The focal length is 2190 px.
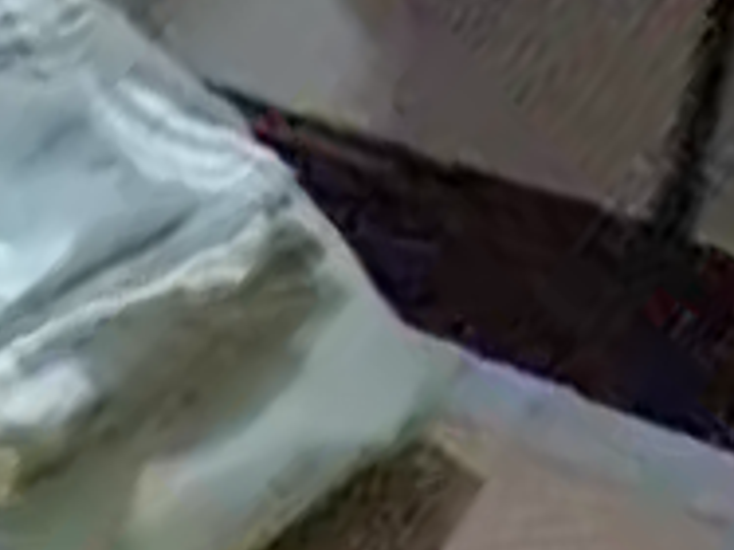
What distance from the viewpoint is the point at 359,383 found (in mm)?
584

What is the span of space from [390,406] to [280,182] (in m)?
0.08

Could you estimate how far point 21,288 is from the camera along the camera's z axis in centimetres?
53.1

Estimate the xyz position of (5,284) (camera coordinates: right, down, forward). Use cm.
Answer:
(-8.8, 0.2, 53.0)

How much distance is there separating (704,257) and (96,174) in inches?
7.95

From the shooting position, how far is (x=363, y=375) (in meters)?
0.59

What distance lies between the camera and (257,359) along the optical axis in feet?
2.00

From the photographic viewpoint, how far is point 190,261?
0.60 m

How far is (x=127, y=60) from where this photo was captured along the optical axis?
651 millimetres

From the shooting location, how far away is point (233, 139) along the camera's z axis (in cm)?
62.9

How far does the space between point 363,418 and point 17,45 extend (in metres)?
0.15

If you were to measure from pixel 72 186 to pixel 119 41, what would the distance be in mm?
77

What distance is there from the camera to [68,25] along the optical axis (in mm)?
638

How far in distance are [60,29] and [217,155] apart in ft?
0.20

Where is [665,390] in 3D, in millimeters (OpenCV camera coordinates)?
(104, 41, 777)

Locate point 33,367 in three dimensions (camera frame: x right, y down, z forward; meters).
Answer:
(-0.080, 0.022, 0.518)

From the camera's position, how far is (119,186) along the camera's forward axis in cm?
59.6
